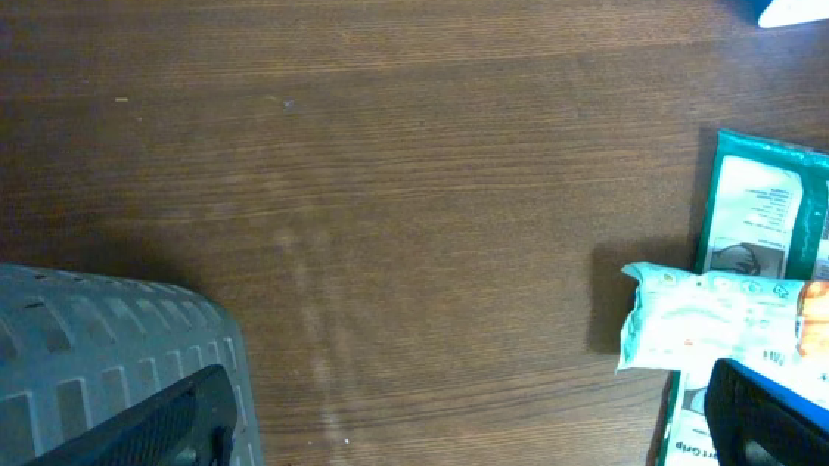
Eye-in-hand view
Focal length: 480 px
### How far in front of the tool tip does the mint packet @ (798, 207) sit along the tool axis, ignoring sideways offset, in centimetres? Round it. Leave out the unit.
25

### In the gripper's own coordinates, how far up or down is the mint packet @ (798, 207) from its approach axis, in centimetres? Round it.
down by 8

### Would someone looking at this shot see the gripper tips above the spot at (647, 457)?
yes

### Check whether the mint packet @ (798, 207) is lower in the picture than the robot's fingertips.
no

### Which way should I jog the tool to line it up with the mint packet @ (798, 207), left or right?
right

